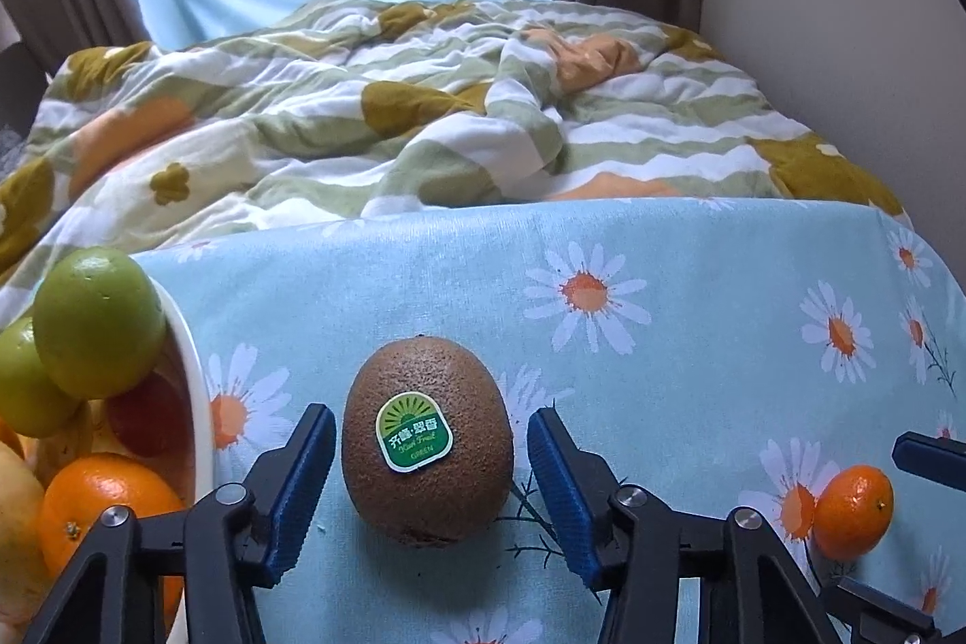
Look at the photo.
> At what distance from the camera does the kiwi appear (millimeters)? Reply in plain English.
The depth is 101 millimetres.
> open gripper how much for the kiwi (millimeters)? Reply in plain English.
Probably around 47 millimetres.
